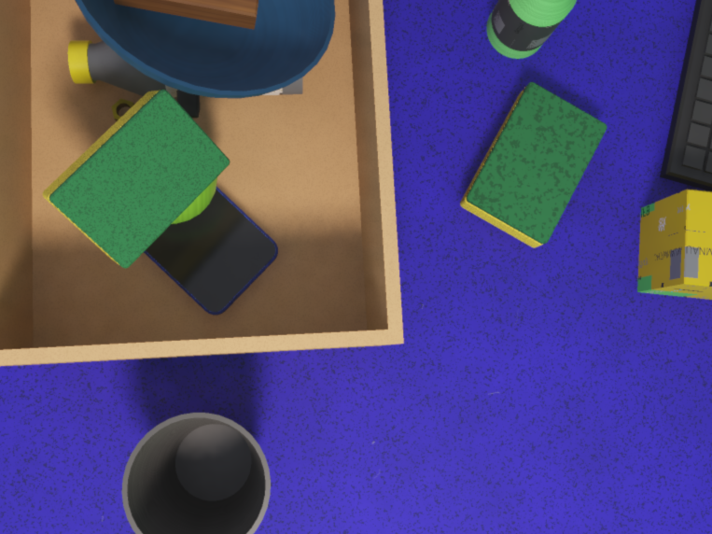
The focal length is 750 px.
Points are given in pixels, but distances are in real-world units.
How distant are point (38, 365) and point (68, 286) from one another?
2.39 inches

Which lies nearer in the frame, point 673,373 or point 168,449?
point 168,449

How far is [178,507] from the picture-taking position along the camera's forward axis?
0.506m

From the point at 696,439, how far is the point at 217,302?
0.381 m

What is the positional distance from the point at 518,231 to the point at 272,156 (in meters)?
0.195

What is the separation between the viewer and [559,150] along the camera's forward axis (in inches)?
22.52

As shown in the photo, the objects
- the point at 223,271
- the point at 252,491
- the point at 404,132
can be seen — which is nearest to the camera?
the point at 252,491

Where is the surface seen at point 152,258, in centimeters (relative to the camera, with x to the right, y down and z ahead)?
(-14.9, -0.6, 55.0)

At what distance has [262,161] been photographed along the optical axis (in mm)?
574

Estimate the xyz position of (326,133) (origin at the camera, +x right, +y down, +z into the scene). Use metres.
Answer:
(-0.023, -0.103, 0.581)

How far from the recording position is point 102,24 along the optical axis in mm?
462

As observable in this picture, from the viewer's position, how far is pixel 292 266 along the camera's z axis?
1.859 feet

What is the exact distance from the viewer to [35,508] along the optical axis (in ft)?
1.749

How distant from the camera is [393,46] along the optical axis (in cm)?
59.7

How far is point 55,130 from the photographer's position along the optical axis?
1.844 ft

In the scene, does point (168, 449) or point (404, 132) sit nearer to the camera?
point (168, 449)

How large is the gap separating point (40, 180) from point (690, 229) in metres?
0.469
